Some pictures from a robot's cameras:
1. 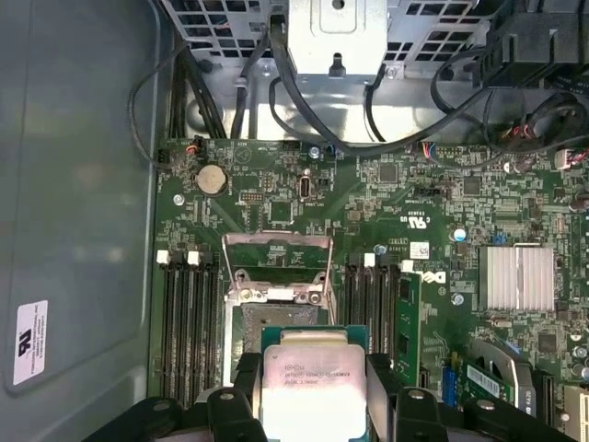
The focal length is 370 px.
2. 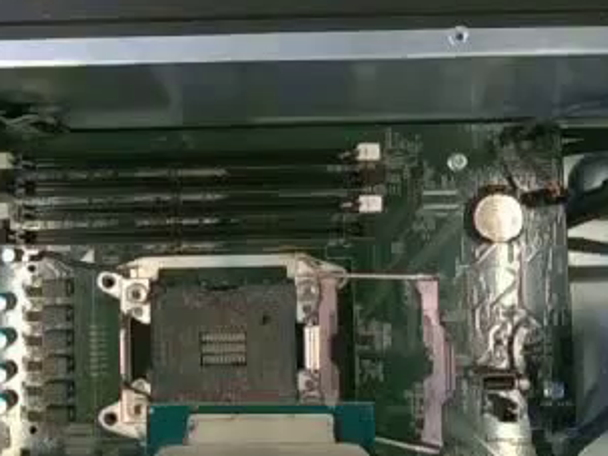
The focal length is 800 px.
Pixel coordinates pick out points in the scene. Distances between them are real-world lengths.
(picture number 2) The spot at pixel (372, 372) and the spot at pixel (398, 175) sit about 8.1 cm from each other.
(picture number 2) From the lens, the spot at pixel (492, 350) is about 33.9 cm away.
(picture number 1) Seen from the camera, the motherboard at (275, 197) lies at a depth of 25.5 cm.
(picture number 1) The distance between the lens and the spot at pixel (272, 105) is 26.0 cm.
